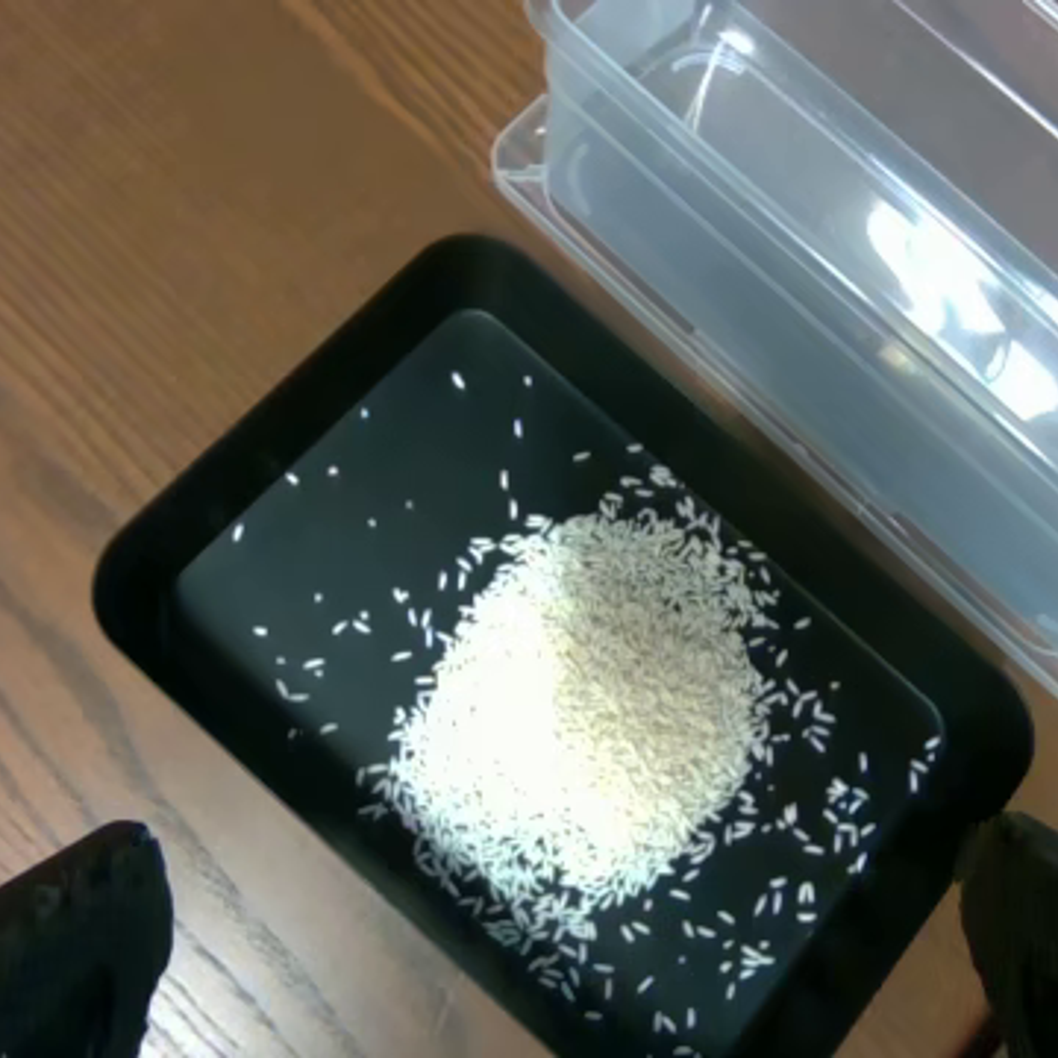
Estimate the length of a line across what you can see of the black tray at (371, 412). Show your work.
Real span ~ 28.4 cm
Edges: (264, 401), (890, 966)
Apparent span = sqrt((890 - 264)**2 + (966 - 401)**2) = 843 px
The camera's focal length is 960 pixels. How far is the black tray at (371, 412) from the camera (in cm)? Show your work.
Depth = focal length * real span / apparent span = 960 * 28.4 / 843 = 32.3 cm
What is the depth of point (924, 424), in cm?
30.5
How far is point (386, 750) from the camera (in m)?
0.328
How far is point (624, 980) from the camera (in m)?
0.321
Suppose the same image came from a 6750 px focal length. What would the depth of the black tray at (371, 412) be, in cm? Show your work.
Depth = focal length * real span / apparent span = 6750 * 28.4 / 843 = 227.4 cm
